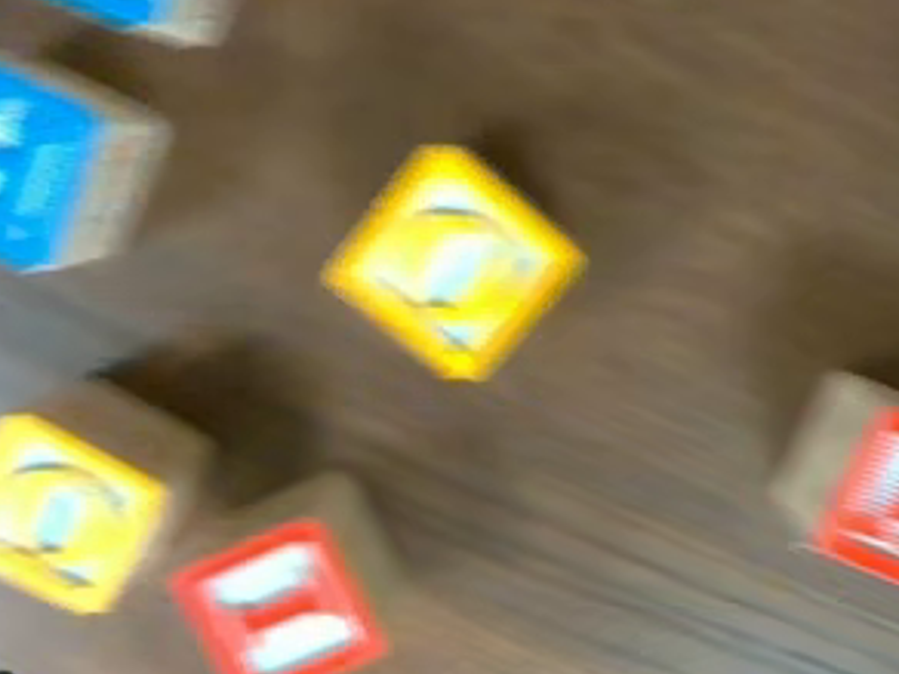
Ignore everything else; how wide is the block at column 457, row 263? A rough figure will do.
3 centimetres
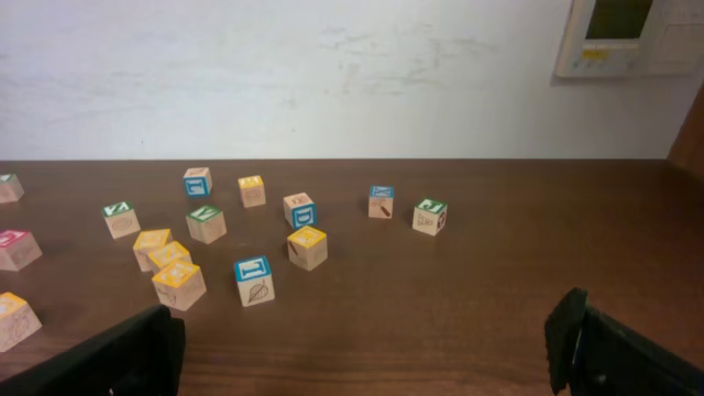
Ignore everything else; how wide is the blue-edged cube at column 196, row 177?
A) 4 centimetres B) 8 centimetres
A
